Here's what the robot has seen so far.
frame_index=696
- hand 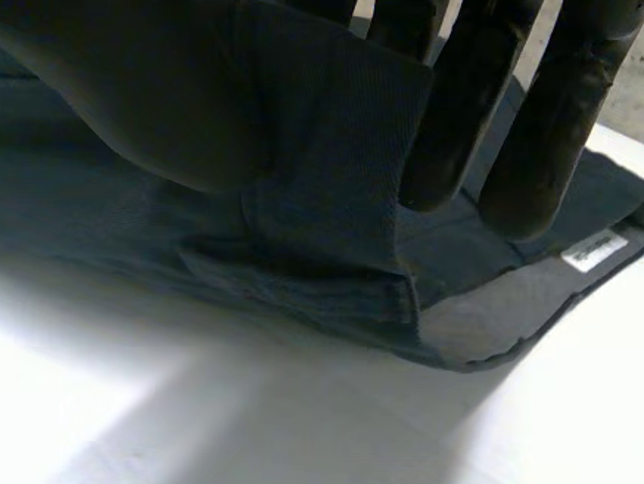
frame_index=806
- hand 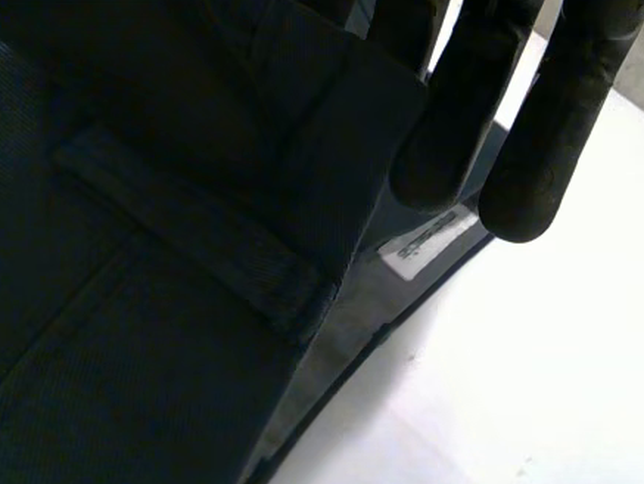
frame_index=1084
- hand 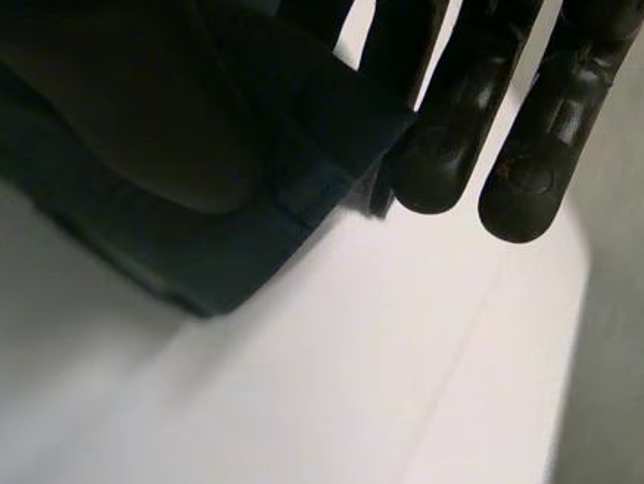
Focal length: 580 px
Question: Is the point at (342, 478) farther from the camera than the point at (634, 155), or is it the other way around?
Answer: point at (634, 155)

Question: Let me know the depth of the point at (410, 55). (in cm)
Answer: 14.0

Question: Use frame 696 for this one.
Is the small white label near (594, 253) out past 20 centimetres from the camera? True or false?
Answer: true

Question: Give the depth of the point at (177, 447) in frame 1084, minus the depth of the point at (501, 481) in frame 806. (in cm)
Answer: 4.0

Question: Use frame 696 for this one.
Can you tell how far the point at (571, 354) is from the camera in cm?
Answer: 24.8

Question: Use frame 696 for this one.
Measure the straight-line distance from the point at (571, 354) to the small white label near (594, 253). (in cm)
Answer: 9.8

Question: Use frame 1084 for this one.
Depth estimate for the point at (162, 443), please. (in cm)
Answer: 21.2

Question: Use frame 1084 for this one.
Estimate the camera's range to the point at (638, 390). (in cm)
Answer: 77.7

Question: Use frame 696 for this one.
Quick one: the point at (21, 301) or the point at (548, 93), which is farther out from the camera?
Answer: point at (21, 301)

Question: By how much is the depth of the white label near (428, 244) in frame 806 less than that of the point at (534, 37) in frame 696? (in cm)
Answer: 37.2

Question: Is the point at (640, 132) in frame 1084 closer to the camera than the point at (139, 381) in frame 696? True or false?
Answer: false

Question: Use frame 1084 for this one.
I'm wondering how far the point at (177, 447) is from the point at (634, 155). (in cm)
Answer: 61.2

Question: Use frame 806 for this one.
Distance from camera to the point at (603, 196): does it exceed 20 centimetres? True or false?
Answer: true

